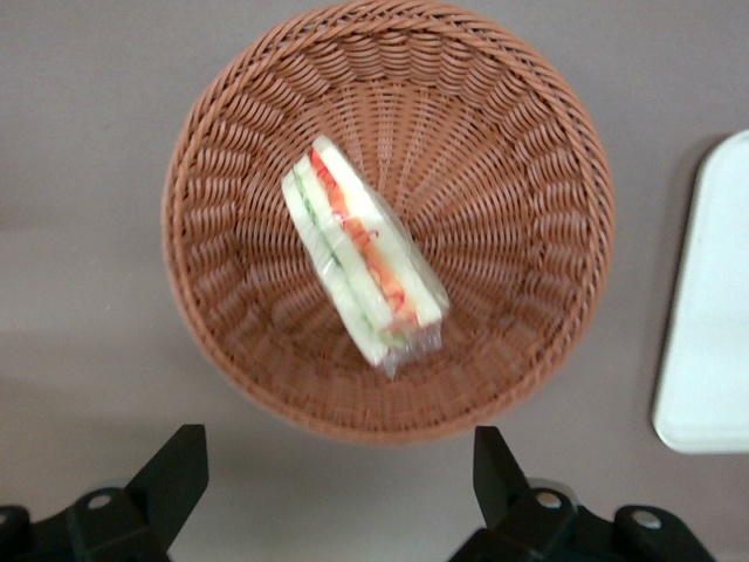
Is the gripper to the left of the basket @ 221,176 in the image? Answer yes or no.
No
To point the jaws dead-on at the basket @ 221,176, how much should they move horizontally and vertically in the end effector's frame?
Left: 9.2 cm, up: 10.2 cm
